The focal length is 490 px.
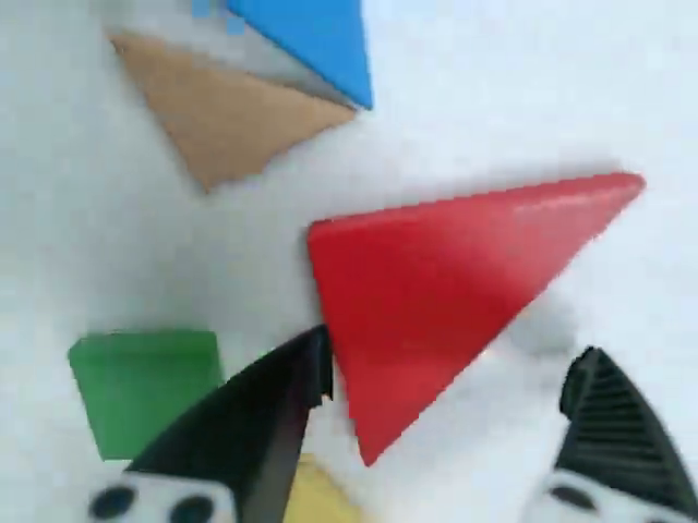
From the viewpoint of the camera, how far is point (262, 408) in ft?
0.310

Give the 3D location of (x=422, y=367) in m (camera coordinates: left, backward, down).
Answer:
(-0.014, -0.120, 0.026)

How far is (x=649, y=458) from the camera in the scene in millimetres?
81

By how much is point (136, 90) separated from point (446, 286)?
76mm

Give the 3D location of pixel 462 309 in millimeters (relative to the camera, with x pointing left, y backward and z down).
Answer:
(-23, -112, 11)

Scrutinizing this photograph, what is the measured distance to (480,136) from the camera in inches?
3.94

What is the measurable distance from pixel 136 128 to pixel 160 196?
1.5 centimetres

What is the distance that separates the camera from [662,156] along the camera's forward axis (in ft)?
0.328

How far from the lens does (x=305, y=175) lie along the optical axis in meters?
0.105

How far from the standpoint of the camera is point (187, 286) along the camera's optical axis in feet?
0.391

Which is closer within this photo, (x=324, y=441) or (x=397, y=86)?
(x=397, y=86)

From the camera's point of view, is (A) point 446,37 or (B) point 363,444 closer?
(A) point 446,37

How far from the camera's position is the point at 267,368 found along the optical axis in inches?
4.14

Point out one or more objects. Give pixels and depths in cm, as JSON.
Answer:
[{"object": "red triangle", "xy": [458, 295], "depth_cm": 11.1}]

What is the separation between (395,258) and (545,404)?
2.39 inches

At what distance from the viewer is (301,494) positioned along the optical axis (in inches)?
5.31

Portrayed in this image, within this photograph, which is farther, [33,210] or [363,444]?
[363,444]

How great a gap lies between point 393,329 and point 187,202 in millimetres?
55
